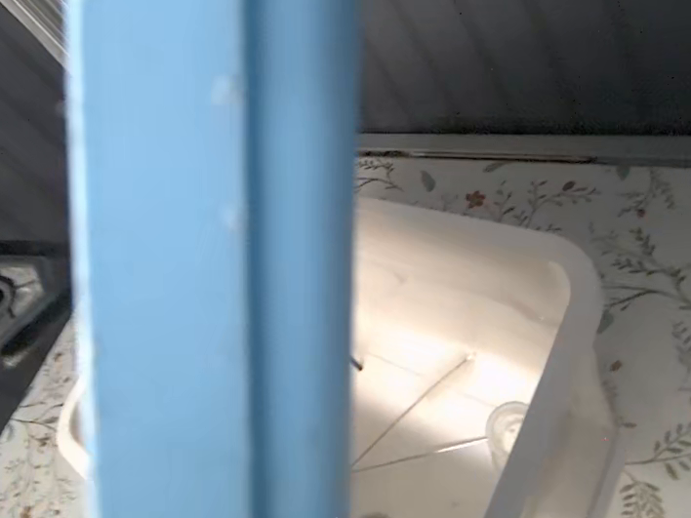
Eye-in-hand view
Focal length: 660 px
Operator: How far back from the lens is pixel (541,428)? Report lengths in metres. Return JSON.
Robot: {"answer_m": 0.319}
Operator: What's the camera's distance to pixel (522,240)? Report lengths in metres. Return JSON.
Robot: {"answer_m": 0.368}
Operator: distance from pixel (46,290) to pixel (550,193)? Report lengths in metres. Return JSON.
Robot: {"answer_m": 0.453}
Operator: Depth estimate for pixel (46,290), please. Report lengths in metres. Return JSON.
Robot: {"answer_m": 0.235}
